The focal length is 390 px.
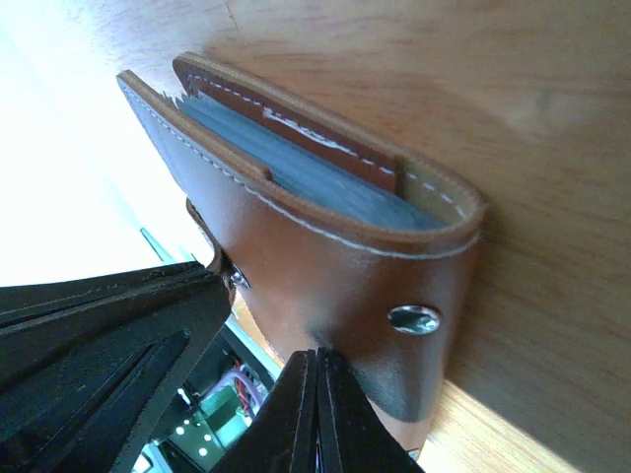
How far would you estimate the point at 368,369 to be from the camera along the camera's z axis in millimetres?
76

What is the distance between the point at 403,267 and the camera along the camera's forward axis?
4.6 centimetres

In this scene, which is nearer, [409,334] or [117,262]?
[409,334]

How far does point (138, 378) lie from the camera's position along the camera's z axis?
9.6 centimetres

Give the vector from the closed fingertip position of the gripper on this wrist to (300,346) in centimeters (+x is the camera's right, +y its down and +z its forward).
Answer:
(-0.4, -0.1, 1.8)

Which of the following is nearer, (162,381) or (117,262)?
(162,381)

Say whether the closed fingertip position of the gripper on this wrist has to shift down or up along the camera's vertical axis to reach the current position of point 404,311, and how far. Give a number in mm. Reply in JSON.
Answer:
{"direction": "up", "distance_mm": 23}

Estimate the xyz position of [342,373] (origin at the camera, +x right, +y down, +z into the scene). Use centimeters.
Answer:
(0.6, 2.8, 7.8)

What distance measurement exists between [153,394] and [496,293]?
82 mm

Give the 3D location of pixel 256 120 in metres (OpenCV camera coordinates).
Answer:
(-0.010, -0.020, 0.069)

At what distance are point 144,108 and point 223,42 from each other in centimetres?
2.3

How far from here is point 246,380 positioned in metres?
0.427

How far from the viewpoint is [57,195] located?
0.585m

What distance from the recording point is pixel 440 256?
44 millimetres

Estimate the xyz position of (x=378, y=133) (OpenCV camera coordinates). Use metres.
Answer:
(0.009, -0.013, 0.051)

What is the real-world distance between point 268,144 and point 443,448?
0.334ft

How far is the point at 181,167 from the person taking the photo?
8.5 centimetres

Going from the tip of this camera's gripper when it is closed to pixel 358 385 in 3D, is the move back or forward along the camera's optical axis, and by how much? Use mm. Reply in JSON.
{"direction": "back", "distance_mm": 22}

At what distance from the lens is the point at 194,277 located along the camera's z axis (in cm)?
10.3

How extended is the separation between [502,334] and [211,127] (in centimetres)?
6.0

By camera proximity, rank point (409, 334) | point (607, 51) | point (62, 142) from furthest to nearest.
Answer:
1. point (62, 142)
2. point (409, 334)
3. point (607, 51)

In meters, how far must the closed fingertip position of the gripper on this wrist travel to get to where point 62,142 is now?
0.620

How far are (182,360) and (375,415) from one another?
5.8cm

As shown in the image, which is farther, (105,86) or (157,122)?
(105,86)

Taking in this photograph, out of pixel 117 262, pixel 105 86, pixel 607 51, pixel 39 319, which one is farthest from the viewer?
pixel 117 262

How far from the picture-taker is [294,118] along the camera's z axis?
5.9cm

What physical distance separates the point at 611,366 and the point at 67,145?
677 mm
